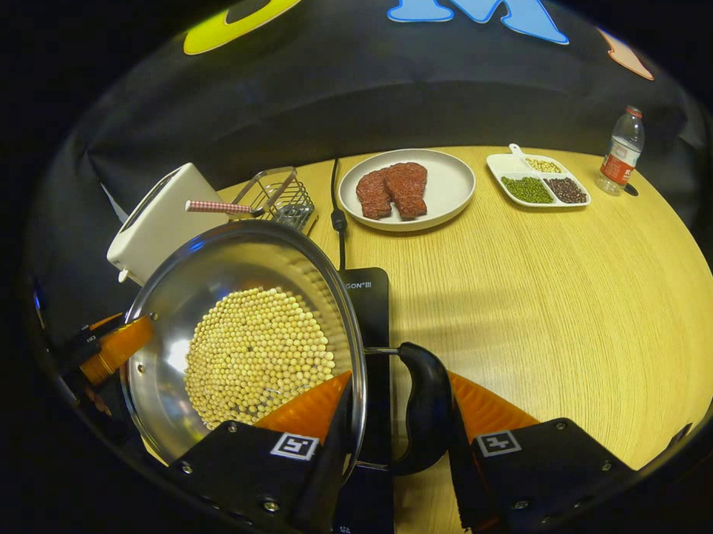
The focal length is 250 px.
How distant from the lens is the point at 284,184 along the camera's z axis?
29.1 centimetres

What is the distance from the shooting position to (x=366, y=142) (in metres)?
0.450

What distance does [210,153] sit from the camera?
432 millimetres

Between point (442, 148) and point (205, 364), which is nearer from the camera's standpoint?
point (205, 364)

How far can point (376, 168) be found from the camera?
0.403m

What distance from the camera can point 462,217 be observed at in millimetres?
315

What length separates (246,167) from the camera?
0.493 metres

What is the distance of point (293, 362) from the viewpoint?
18.3cm

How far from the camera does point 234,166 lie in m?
0.483

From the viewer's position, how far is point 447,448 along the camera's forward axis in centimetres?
7.2

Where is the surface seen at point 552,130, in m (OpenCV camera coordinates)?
(0.392, -0.339, 0.317)

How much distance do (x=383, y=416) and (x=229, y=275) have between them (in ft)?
0.676

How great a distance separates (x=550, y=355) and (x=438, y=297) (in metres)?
0.145

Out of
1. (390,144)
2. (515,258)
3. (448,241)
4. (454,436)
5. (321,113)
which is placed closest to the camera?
(454,436)

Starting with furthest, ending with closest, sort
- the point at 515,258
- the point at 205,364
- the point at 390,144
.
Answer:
the point at 390,144, the point at 515,258, the point at 205,364

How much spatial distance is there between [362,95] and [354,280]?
0.392 metres

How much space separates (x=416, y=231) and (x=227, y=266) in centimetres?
23.9

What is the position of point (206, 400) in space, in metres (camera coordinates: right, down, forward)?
(-0.155, 0.144, 0.175)

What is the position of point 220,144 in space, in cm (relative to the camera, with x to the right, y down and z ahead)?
(-30.9, -30.0, 41.6)

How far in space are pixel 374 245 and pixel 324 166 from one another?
0.275 m

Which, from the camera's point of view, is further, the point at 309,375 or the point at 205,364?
the point at 205,364

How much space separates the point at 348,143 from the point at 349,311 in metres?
0.458

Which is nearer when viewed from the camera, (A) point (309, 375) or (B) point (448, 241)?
(A) point (309, 375)
